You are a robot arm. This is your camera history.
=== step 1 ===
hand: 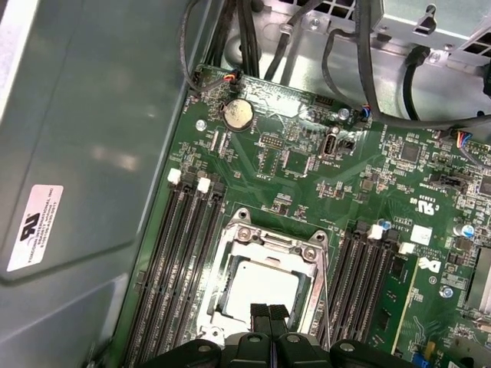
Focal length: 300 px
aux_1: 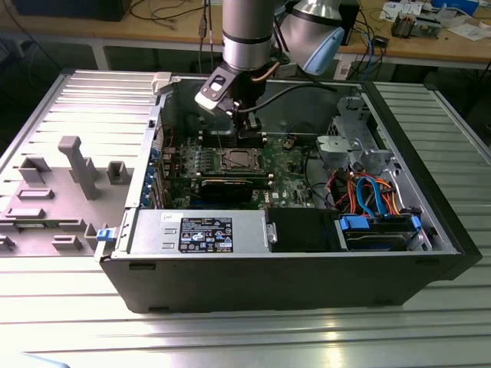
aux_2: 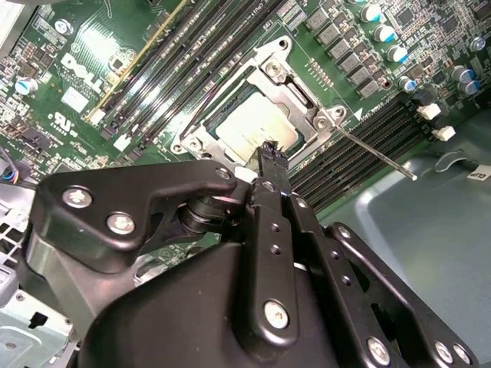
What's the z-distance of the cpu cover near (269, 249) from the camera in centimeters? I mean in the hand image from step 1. 20.4
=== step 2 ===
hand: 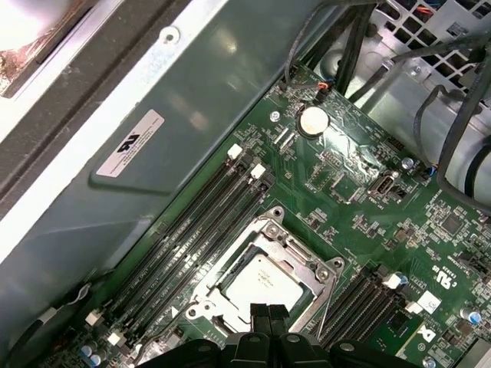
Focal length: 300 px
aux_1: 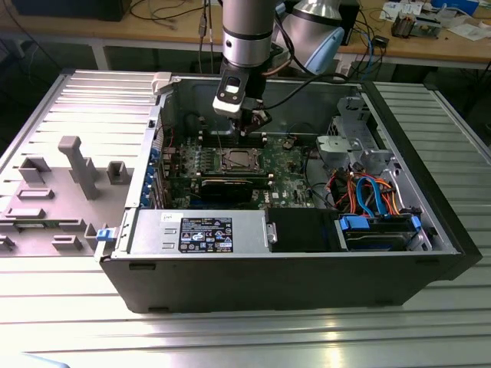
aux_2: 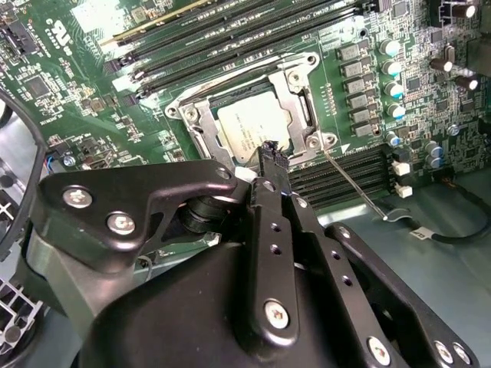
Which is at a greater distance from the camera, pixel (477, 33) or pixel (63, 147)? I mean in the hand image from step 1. pixel (477, 33)
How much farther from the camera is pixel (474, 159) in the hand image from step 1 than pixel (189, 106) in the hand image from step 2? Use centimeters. 6.4
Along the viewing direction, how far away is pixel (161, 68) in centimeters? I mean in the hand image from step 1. 17.0
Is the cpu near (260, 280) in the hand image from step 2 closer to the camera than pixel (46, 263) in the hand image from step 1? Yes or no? no
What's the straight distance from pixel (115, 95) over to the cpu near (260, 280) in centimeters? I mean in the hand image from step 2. 16.6
